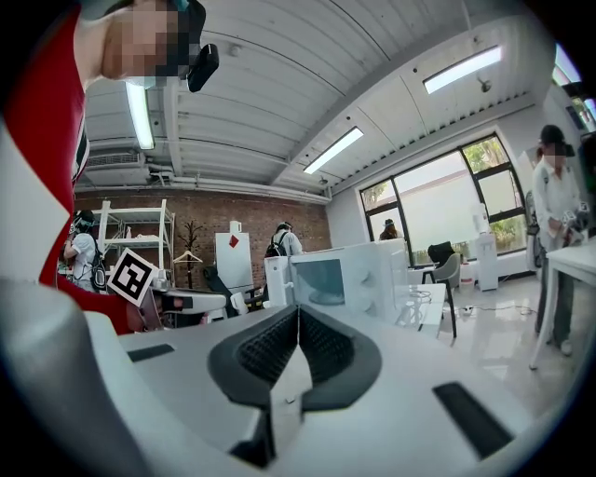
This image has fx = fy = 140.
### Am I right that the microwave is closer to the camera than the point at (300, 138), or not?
yes

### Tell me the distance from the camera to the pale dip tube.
not in this picture

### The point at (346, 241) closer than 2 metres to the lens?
no

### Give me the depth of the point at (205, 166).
around 2.22 metres

